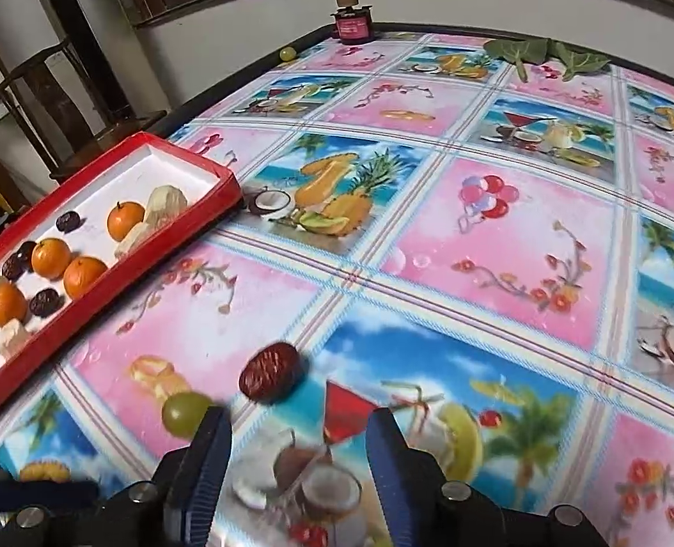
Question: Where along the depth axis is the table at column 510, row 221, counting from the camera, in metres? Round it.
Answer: 0.23

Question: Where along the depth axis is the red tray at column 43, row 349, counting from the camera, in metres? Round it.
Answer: 0.20

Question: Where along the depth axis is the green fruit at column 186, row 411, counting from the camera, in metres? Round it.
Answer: 0.16

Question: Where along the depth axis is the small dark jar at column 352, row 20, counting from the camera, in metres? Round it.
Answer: 0.53

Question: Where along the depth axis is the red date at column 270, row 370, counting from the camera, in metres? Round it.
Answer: 0.17

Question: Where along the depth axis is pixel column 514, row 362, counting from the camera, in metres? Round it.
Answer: 0.17

